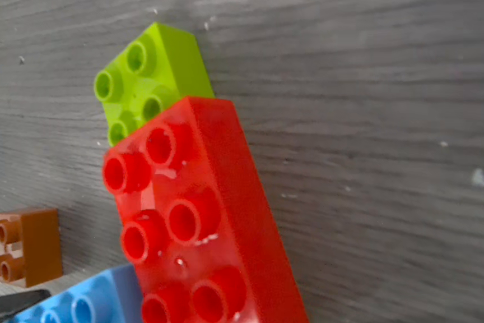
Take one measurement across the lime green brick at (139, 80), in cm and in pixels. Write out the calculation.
True span ≈ 3.2 cm
Edges: (100, 100), (199, 52)
Apparent span = √((199 − 100)² + (100 − 52)²) = 110 px
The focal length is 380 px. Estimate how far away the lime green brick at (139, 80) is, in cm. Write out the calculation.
Depth = focal length × true span / apparent span = 380 × 3.2 / 110 = 11.1 cm
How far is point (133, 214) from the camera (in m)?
0.095
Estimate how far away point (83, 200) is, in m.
0.173
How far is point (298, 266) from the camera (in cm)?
10.9
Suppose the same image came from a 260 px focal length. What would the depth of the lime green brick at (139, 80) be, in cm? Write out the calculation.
Depth = focal length × true span / apparent span = 260 × 3.2 / 110 = 7.6 cm
